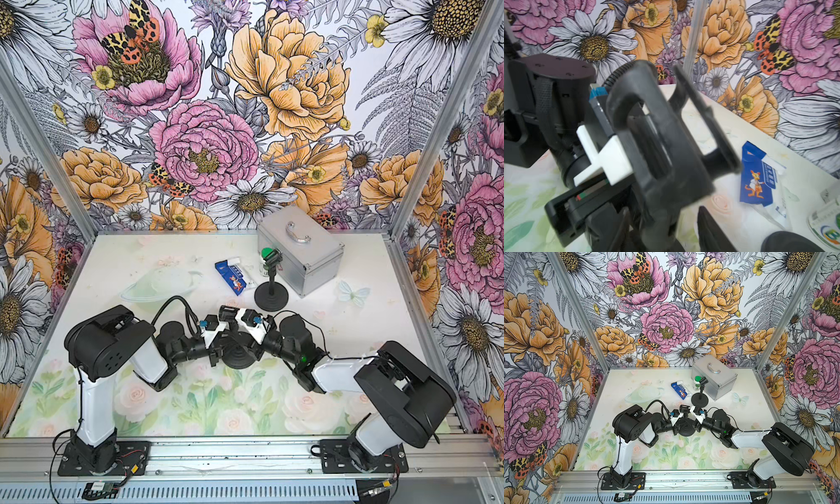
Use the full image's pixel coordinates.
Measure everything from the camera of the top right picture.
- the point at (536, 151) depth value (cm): 16
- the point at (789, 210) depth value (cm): 28
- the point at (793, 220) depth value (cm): 26
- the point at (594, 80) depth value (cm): 15
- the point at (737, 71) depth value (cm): 58
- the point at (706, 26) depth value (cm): 65
